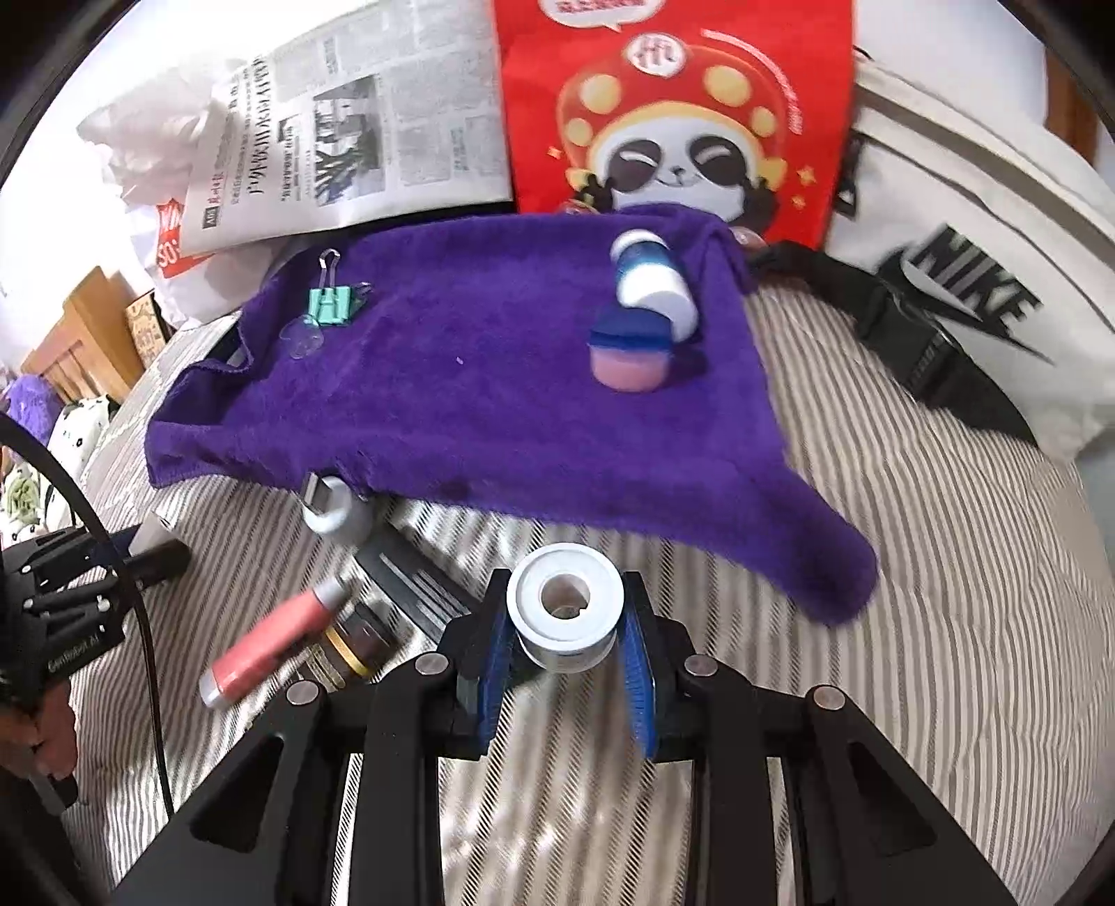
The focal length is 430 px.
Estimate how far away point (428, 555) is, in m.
0.157
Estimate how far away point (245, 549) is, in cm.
16.3
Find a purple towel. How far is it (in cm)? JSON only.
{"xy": [458, 391], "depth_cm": 20.3}
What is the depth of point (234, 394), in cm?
22.5
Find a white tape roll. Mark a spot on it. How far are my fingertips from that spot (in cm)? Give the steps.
Where the fingertips would meet: at (570, 591), depth ≈ 12.9 cm
White tape roll: at (566, 589), depth ≈ 10.8 cm
Forward = object depth - fingertip depth = 10.8 - 12.9 = -2.1 cm
Right of the fingertips ≈ -0.1 cm
Down from the fingertips ≈ -0.6 cm
Distance = √(forward² + right² + down²) = √((-2.1)² + (-0.1)² + (-0.6)²) = 2.2 cm
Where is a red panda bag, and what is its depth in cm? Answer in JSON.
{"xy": [729, 124], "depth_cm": 18.8}
